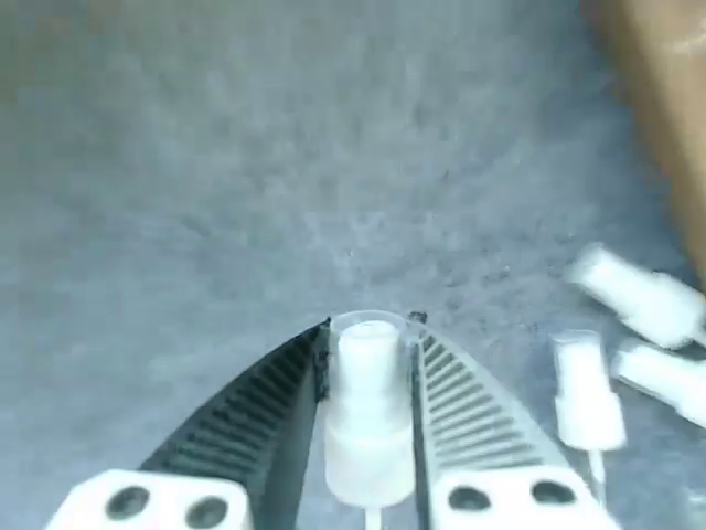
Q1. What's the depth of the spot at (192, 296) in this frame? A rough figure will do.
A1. 9 inches.

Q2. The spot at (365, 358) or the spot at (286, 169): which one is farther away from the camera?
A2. The spot at (286, 169).

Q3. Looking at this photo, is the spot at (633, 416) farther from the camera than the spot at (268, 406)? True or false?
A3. True.

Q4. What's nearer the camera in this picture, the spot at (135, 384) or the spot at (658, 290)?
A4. The spot at (658, 290).

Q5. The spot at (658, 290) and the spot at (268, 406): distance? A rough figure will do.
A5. 6 inches.

